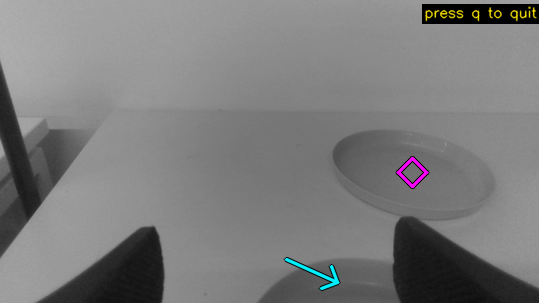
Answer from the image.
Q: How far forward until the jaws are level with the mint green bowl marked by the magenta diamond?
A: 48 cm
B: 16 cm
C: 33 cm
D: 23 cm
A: C
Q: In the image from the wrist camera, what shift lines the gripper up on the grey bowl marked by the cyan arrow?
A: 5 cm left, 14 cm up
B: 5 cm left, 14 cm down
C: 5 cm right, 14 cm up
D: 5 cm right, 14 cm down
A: D
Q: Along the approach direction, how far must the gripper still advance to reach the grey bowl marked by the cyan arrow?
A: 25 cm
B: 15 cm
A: B
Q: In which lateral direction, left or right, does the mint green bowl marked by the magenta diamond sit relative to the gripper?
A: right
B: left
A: A
